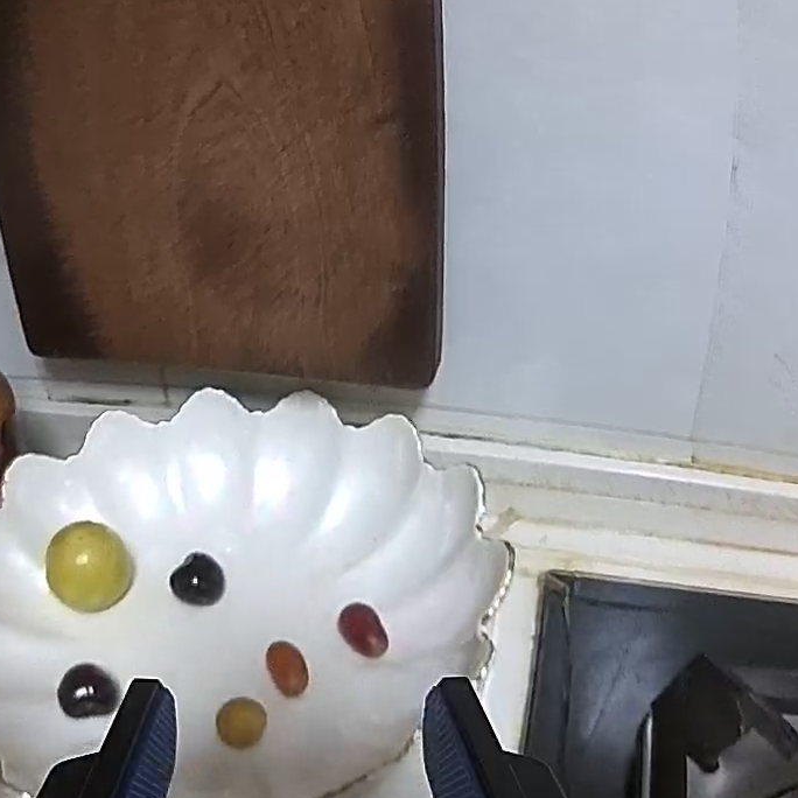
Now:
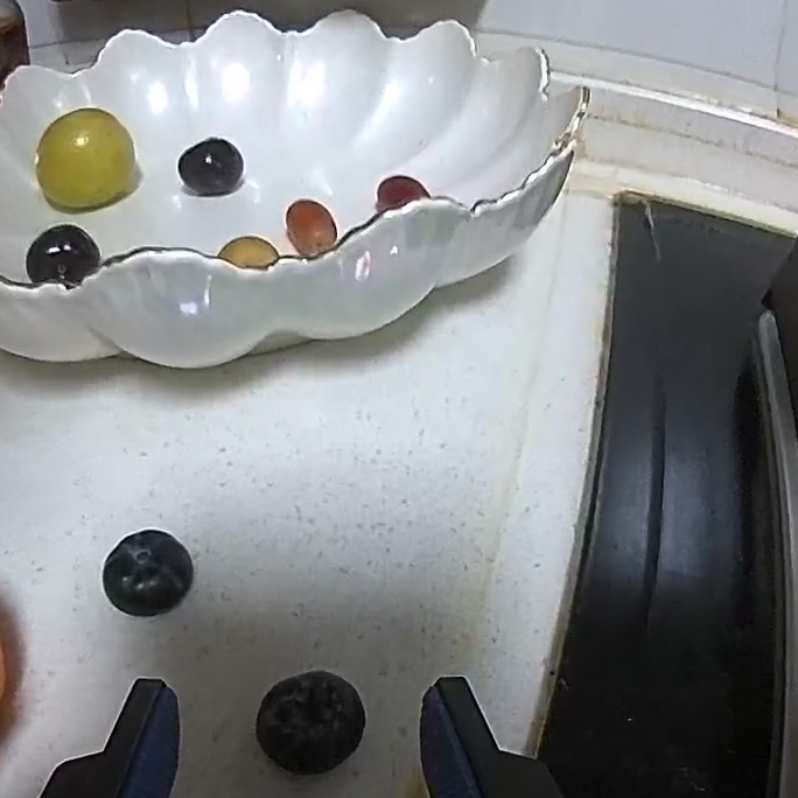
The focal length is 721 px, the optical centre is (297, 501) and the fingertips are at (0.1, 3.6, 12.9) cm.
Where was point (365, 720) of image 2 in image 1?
out of view
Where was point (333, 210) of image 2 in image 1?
[305, 654]
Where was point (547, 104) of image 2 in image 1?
[482, 542]
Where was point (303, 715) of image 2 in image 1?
out of view
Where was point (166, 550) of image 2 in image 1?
out of view
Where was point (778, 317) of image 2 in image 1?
[655, 742]
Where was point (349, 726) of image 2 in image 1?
out of view
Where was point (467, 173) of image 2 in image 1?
[417, 584]
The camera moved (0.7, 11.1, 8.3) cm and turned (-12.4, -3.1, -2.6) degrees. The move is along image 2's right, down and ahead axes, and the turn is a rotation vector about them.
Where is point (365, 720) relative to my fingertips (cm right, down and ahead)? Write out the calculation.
Match in image 1: out of view, so can't triangulate
Estimated depth ≈ 14.7 cm
Right of the camera = (x - centre x) * depth / focal length = (365 - 297) * 14.7 / 721 = 1.4 cm
Down from the camera = (y - centre y) * depth / focal length = (720 - 501) * 14.7 / 721 = 4.5 cm
Offset = (right, down, depth) - fingertips = (1.4, 4.5, 14.7) - (0.1, 3.6, 12.9) = (1.3, 0.9, 1.8) cm
Would closing now pinch that exact spot? maybe
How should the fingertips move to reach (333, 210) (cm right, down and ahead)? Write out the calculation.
Match in image 1: (305, 654)
Lens distortion: too large to triangulate
Estimated depth ≈ 29.2 cm
Right of the camera ≈ 1.5 cm
Down from the camera ≈ -12.5 cm
Offset = (right, down, depth) - fingertips = (1.5, -12.5, 29.2) - (0.1, 3.6, 12.9) = (1.4, -16.1, 16.3) cm
Would closing now pinch that exact spot? no
